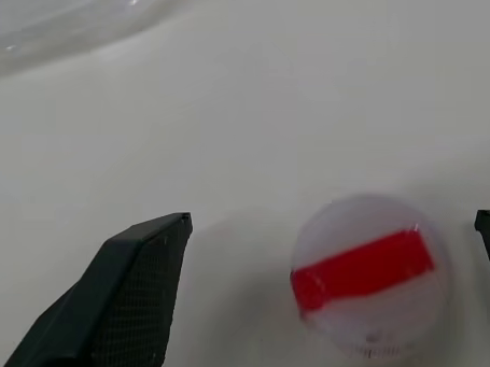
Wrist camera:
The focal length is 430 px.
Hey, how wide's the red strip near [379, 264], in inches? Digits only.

0.4

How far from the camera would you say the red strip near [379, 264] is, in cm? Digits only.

9.0

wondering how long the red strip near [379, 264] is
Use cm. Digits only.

3.0

